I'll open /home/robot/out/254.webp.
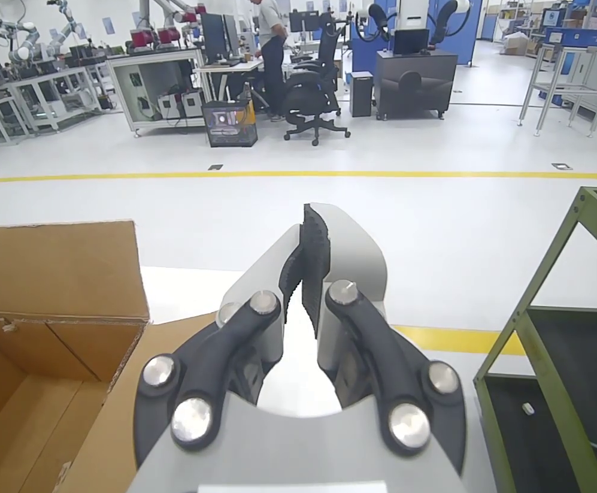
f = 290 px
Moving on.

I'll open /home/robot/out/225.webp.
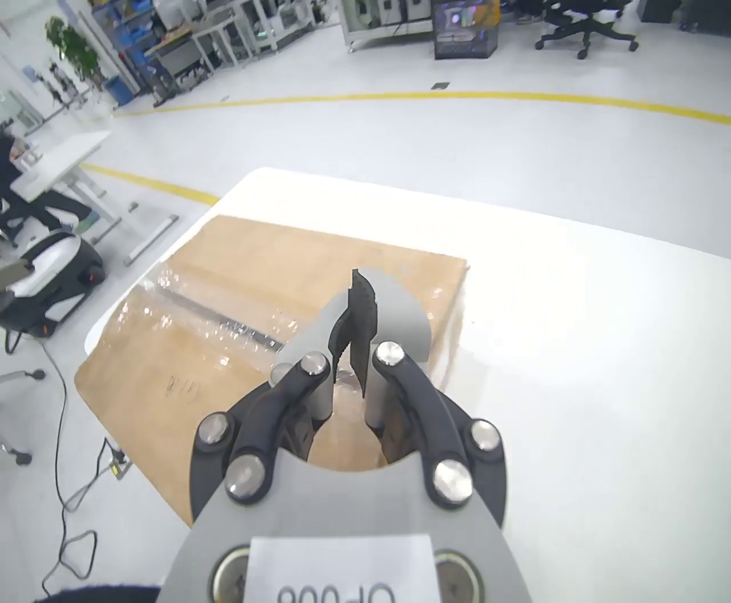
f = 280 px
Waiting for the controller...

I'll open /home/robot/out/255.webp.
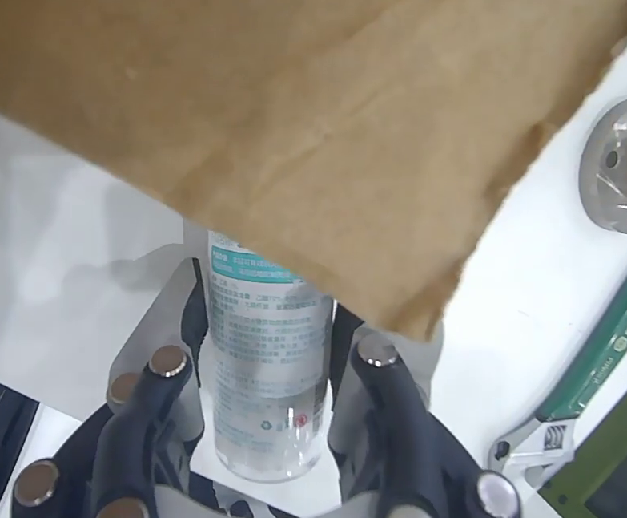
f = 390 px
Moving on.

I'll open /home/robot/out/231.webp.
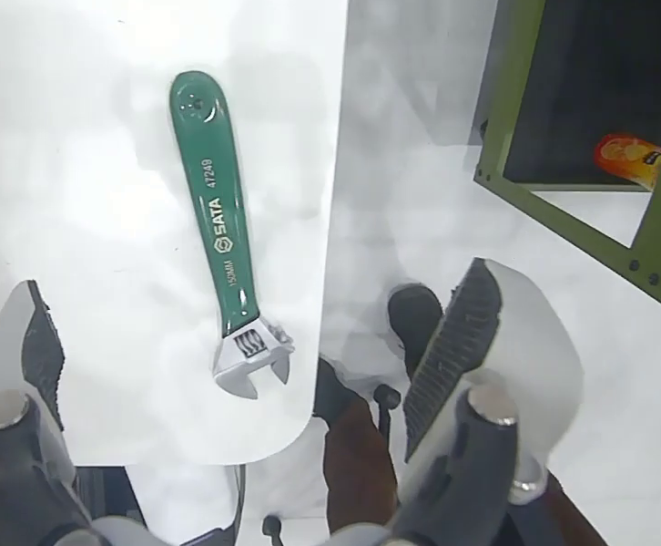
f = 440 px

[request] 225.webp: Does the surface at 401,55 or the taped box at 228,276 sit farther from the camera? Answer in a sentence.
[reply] The surface at 401,55 is the more distant one.
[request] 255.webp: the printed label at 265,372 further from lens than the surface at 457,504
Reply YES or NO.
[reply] YES
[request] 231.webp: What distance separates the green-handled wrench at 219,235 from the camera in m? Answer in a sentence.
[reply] Its depth is about 0.17 metres.
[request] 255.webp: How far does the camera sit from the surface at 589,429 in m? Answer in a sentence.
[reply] The surface at 589,429 sits about 0.21 metres away.
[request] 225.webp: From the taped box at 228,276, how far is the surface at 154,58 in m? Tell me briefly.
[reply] About 6.31 metres, straight-line.
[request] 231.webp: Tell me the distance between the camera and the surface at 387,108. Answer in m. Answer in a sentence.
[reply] It's about 0.78 metres away.
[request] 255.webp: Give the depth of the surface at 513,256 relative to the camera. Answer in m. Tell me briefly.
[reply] About 0.17 metres from the camera.
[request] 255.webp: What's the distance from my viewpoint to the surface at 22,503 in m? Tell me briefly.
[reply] Estimated at 0.06 metres.
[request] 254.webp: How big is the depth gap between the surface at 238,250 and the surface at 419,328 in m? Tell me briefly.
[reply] Roughly 0.47 metres.
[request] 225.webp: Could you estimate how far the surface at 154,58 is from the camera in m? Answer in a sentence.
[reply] I'd say 4.16 metres.
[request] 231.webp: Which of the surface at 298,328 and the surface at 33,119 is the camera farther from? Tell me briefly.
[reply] the surface at 298,328
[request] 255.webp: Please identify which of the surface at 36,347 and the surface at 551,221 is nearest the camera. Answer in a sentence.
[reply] The nearer one is the surface at 36,347.
